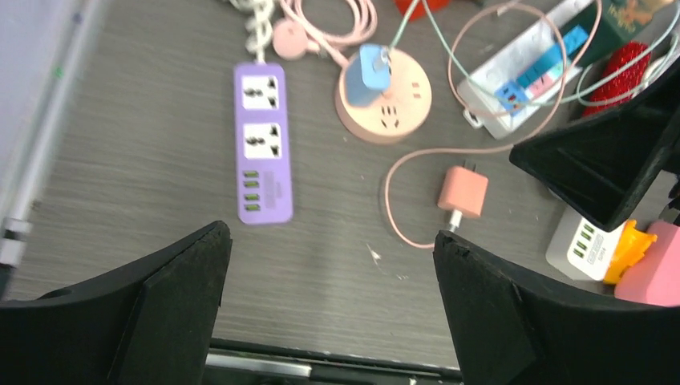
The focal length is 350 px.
* **width (the purple power strip at x=263, y=148) (cm):** 4.8
* **the purple power strip at x=263, y=148 length estimate (cm):** 15.7
* **the purple power strip at x=263, y=148 camera distance (cm):** 32.8
* **the white power strip at x=581, y=248 distance from the blue USB block at x=366, y=75 (cm):** 29.2
